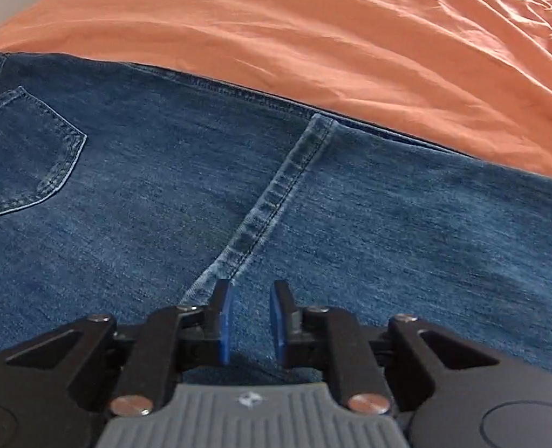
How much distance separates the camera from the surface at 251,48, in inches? 14.0 inches
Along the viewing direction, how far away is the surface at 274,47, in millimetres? 363 millimetres
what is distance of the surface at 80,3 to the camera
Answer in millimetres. 491 millimetres
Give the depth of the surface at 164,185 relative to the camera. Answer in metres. 0.269 metres
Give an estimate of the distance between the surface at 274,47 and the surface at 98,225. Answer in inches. 9.4 inches
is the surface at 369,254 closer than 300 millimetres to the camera yes
